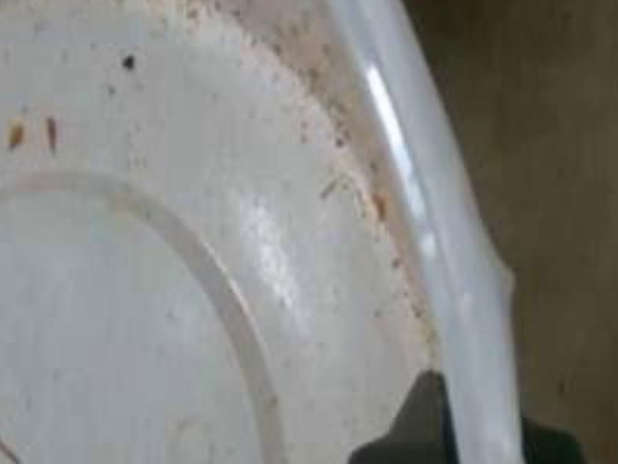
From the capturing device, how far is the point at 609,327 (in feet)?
2.168

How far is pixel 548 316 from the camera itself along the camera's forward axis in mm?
685

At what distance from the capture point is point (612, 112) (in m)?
0.664

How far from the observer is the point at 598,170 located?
0.668 m

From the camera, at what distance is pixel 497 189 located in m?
0.709

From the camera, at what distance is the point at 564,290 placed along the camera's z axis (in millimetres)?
679

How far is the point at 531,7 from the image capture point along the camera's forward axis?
0.693 metres

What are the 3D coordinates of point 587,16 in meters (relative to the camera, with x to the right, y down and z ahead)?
(0.249, -0.143, 0.672)

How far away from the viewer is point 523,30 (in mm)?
696

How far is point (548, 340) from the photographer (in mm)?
685
